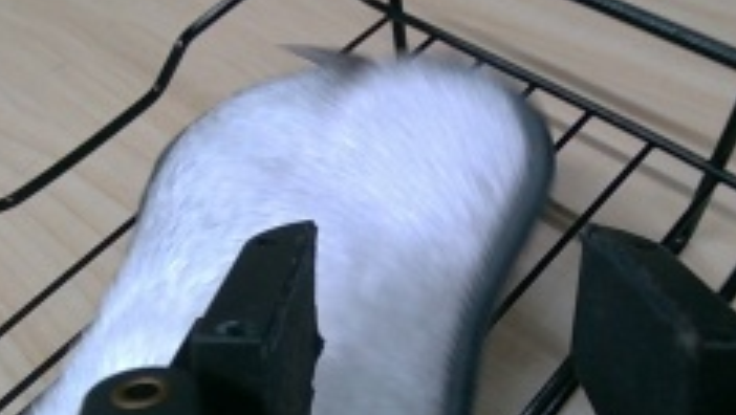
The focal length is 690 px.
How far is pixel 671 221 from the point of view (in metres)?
0.192

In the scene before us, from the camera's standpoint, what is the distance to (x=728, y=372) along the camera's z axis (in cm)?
6.6

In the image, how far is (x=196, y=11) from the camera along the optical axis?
284 millimetres

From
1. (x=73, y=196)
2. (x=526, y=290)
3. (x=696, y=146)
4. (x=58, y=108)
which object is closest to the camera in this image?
(x=526, y=290)

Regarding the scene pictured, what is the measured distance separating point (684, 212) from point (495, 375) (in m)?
0.065

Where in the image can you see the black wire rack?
(1,209)

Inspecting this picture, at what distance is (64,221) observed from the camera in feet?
0.738

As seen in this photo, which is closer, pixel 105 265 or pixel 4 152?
pixel 105 265

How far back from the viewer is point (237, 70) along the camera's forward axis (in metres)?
0.257

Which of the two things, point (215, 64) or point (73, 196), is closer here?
point (73, 196)

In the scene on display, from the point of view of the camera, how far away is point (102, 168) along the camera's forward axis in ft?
0.780

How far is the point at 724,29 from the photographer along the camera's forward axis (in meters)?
0.235

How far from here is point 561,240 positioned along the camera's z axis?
0.193 meters

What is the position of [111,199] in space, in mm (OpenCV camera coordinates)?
(-85, -2, 228)

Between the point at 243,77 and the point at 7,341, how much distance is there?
0.391ft

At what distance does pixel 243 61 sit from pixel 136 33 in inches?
2.12

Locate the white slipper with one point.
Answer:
[344, 262]

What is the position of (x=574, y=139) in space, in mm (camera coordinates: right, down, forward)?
(65, -21, 215)

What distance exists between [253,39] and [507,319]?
0.500 feet
